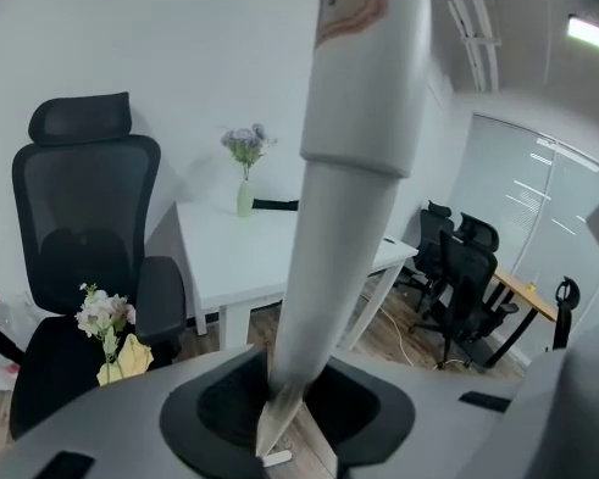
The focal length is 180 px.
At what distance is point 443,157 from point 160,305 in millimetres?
2908

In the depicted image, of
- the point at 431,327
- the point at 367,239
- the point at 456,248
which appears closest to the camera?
the point at 367,239

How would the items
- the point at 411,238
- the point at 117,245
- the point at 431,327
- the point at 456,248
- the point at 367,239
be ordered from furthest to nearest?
the point at 411,238 → the point at 431,327 → the point at 456,248 → the point at 117,245 → the point at 367,239

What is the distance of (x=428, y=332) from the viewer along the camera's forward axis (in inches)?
56.15

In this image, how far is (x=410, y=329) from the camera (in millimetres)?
1381

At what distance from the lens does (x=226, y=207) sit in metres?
0.687

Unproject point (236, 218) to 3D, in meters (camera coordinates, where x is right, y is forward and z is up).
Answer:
(-0.210, 0.592, 0.071)

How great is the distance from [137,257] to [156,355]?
30.6 cm

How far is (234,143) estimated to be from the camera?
0.515 metres

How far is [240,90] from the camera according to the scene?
606 millimetres

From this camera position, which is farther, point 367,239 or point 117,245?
point 117,245

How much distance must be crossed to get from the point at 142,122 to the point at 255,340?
1.194 metres

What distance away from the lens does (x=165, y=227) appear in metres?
0.651

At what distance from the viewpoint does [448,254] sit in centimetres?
111.1

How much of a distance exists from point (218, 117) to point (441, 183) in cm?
257.4

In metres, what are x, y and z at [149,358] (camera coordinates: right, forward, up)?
(-0.391, 0.334, -0.309)

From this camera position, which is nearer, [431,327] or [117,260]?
[117,260]

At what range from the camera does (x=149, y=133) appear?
19.10 inches

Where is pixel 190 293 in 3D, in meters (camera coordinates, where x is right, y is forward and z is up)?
(-0.565, 0.841, -0.275)

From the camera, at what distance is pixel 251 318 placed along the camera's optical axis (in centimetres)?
114.4

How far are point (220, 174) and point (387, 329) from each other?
5.242 feet

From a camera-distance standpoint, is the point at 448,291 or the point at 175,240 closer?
the point at 175,240

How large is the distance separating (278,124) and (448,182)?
7.737 feet
